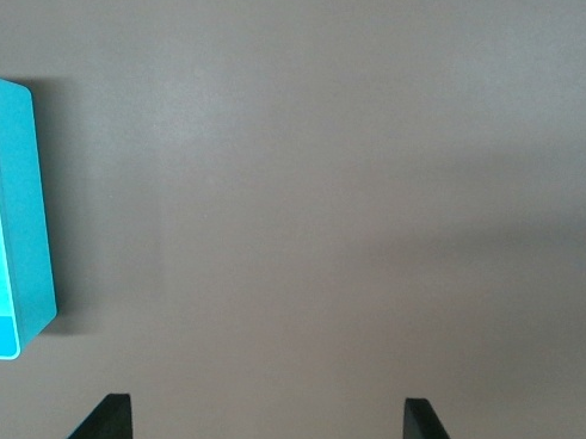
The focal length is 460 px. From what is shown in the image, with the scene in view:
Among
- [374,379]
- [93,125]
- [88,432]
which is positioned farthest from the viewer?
[374,379]

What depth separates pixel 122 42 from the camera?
0.556 m

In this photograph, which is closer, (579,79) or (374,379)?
(579,79)

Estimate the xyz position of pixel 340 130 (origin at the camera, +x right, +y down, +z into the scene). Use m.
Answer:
(0.057, -0.106, 0.562)

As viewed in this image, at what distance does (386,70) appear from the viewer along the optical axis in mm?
547

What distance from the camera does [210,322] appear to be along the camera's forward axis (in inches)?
24.19

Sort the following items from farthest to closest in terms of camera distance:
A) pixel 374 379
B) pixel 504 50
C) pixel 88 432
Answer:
pixel 374 379, pixel 504 50, pixel 88 432

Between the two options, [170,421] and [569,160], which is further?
[170,421]

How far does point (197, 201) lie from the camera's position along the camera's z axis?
0.585 meters

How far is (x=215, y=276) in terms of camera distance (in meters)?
0.602

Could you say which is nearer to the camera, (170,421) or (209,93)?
(209,93)

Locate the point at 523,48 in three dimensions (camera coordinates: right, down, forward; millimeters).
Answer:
(263, -195, 535)

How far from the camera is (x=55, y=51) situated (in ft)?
1.845

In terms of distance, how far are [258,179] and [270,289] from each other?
143mm

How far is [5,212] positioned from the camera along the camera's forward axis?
515 millimetres

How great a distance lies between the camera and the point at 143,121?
0.571 m

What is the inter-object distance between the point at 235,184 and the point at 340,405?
33.5cm

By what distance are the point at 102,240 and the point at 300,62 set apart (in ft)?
1.101

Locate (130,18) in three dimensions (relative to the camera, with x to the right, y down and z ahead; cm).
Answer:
(-18.8, -23.2, 55.1)

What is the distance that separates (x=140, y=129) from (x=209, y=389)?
1.179 ft

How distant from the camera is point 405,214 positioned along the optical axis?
57.6 cm

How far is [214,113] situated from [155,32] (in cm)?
11.2

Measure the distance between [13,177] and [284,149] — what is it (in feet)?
1.029
